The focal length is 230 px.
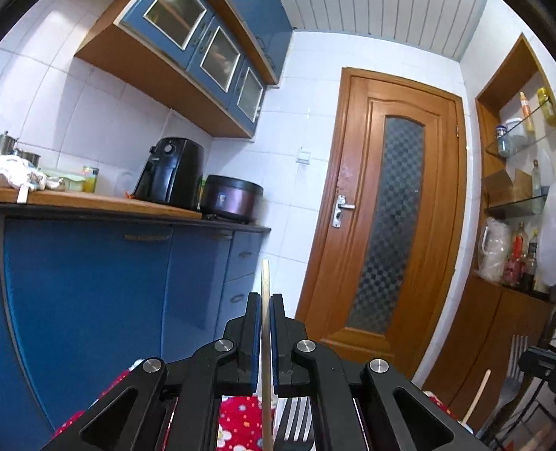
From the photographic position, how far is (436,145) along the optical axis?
3.641 feet

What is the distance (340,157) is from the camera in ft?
4.143

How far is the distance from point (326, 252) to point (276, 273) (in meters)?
0.318

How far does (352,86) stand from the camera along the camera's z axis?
125.7 cm

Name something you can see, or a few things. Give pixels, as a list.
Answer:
- wooden chopstick [266, 357]

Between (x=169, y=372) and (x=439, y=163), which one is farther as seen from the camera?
(x=439, y=163)

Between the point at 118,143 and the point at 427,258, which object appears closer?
the point at 118,143

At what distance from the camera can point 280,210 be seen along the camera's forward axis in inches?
53.01

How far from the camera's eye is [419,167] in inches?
45.11

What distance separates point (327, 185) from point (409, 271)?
67.7 centimetres

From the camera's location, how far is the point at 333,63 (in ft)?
4.260

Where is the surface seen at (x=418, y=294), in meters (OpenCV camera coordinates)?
(0.801, 0.377, 1.107)

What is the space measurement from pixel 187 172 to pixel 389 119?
3.865ft

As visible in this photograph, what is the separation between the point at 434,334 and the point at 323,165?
121.5 cm

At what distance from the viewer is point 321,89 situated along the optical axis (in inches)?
51.67

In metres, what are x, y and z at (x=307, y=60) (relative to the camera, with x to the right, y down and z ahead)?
(0.224, -1.181, 1.343)

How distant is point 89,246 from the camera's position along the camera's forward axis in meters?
0.342

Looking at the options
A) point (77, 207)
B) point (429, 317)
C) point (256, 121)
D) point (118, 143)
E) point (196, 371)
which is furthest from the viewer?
point (256, 121)
